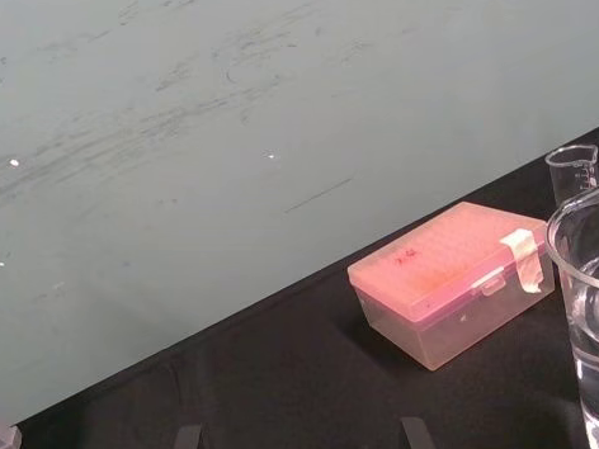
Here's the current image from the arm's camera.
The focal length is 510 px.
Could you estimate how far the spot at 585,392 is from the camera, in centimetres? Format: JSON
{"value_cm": 20.7}
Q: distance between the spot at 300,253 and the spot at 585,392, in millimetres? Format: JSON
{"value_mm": 550}
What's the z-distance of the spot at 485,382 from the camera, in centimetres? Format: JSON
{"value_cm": 28.0}
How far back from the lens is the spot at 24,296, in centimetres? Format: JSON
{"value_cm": 61.9}
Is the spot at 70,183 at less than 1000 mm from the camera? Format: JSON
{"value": true}
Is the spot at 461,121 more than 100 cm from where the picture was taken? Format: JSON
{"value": false}
